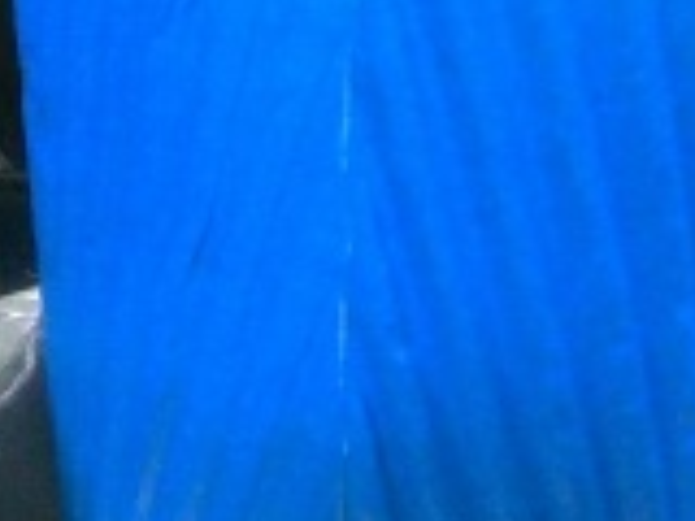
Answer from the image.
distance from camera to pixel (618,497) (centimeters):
5.7
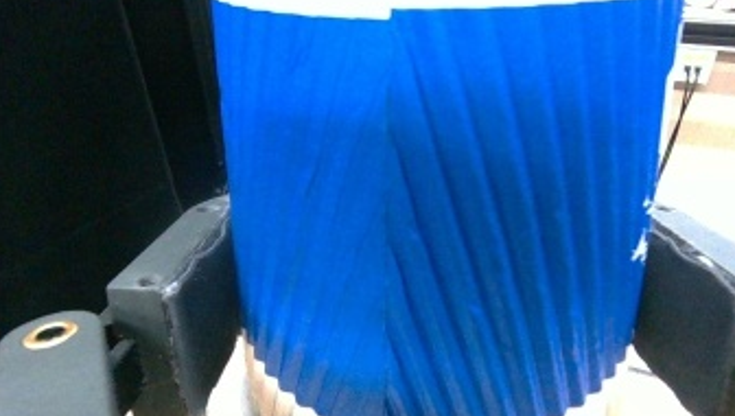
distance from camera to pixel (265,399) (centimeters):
7.6
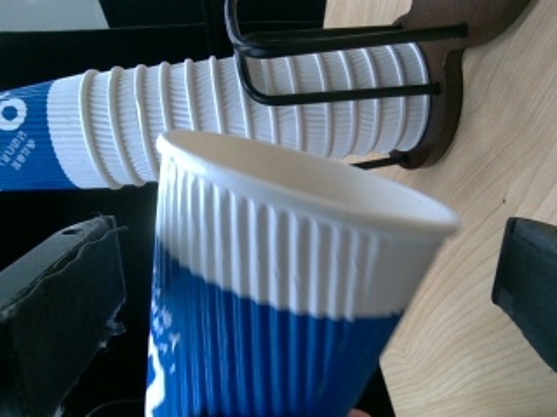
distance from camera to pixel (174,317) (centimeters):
7.6
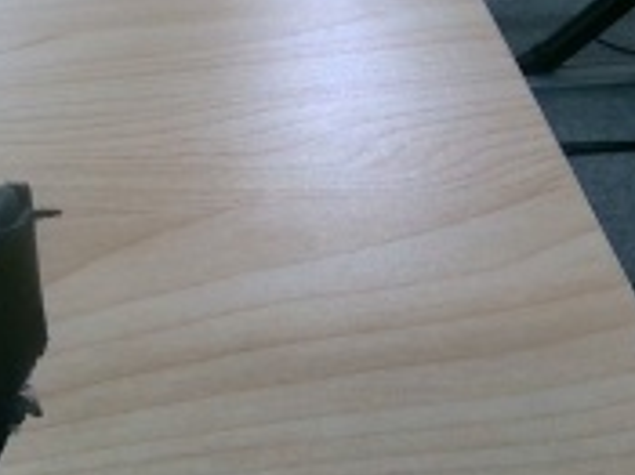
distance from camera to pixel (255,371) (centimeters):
16.1
